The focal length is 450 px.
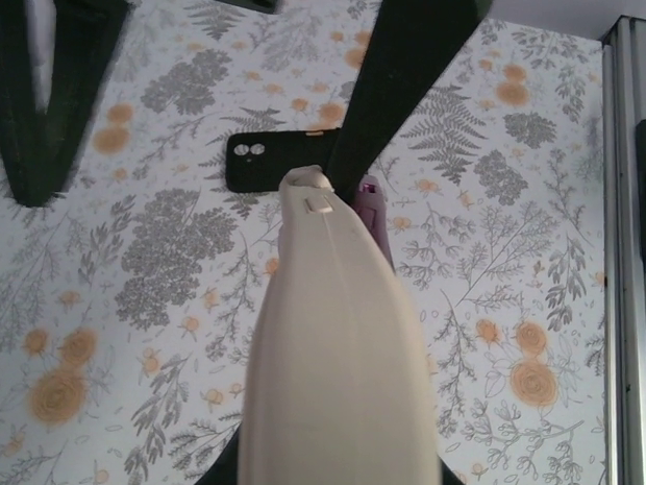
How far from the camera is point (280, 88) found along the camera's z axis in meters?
0.56

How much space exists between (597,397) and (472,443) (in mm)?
120

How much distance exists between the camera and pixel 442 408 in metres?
0.38

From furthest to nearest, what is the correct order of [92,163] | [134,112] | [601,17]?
[601,17] → [134,112] → [92,163]

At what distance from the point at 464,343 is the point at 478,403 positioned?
0.05 meters

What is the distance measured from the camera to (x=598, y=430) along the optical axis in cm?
37.3

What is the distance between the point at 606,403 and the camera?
0.38 meters

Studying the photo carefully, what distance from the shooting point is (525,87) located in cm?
57.2

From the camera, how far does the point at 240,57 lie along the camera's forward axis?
0.58 m

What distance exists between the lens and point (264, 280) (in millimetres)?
428

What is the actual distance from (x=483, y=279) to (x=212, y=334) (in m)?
0.26

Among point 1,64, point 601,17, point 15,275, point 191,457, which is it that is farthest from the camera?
point 601,17

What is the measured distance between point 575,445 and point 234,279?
0.32m

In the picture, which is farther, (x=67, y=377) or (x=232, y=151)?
(x=232, y=151)

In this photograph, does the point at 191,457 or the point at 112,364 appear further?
the point at 112,364

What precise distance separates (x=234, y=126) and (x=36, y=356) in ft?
1.01

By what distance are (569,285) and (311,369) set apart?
456 millimetres

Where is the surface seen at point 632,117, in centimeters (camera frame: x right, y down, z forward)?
(37.7, -15.2, 54.8)

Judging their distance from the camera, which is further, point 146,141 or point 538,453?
point 146,141

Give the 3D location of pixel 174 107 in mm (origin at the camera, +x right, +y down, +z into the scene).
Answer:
(-177, -160, 533)

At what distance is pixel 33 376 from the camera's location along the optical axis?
37.6 centimetres

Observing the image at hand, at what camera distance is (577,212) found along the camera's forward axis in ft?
1.57

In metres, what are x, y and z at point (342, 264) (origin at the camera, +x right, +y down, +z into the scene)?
(0.003, 0.003, 0.063)
